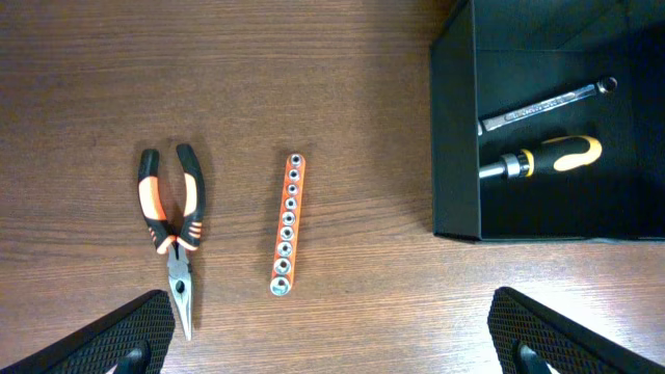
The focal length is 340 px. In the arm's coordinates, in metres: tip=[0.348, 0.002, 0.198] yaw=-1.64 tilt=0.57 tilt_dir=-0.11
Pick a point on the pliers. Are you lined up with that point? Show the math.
Pliers: at (171, 243)
Going straight down, the gripper lands at: (326, 250)
Offset right in the picture ~ -0.130 m
Offset up in the picture ~ 0.006 m
Picture right, in the arm's axes = (cos(yaw), sin(yaw)) = (cos(-1.64), sin(-1.64)) = (-0.069, -0.998)
Picture up, in the arm's axes = (-sin(yaw), cos(yaw)) = (0.998, -0.069)
Move = offset right * picture right + offset up * picture up = -0.130 * (-0.069, -0.998) + 0.006 * (0.998, -0.069) = (0.015, 0.129) m
New position = tip + move = (0.348, 0.002) + (0.015, 0.129) = (0.363, 0.131) m
Distance to move = sqrt(0.015**2 + 0.129**2) = 0.130 m
Lined up (within 0.02 m)? 0.130 >= 0.02, so no
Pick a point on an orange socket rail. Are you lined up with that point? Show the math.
Orange socket rail: at (294, 176)
Going straight down, the gripper lands at: (326, 250)
Offset right in the picture ~ -0.028 m
Offset up in the picture ~ 0.065 m
Picture right, in the arm's axes = (cos(yaw), sin(yaw)) = (cos(-1.64), sin(-1.64)) = (-0.069, -0.998)
Picture up, in the arm's axes = (-sin(yaw), cos(yaw)) = (0.998, -0.069)
Move = offset right * picture right + offset up * picture up = -0.028 * (-0.069, -0.998) + 0.065 * (0.998, -0.069) = (0.067, 0.023) m
New position = tip + move = (0.348, 0.002) + (0.067, 0.023) = (0.415, 0.025) m
Distance to move = sqrt(0.067**2 + 0.023**2) = 0.071 m
Lined up (within 0.02 m)? 0.071 >= 0.02, so no
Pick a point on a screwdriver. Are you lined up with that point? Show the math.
Screwdriver: at (566, 152)
Going straight down, the gripper lands at: (326, 250)
Offset right in the picture ~ 0.205 m
Offset up in the picture ~ 0.086 m
Picture right, in the arm's axes = (cos(yaw), sin(yaw)) = (cos(-1.64), sin(-1.64)) = (-0.069, -0.998)
Picture up, in the arm's axes = (-sin(yaw), cos(yaw)) = (0.998, -0.069)
Move = offset right * picture right + offset up * picture up = 0.205 * (-0.069, -0.998) + 0.086 * (0.998, -0.069) = (0.072, -0.211) m
New position = tip + move = (0.348, 0.002) + (0.072, -0.211) = (0.420, -0.209) m
Distance to move = sqrt(0.072**2 + (-0.211)**2) = 0.223 m
Lined up (within 0.02 m)? 0.223 >= 0.02, so no
